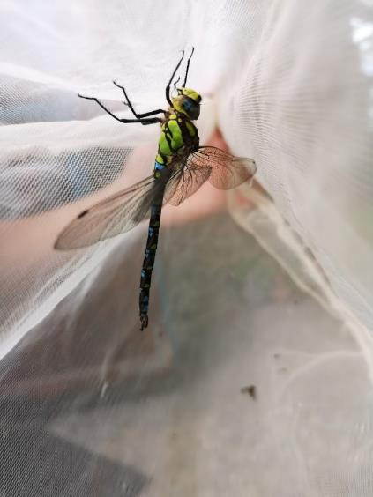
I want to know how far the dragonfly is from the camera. 214 millimeters
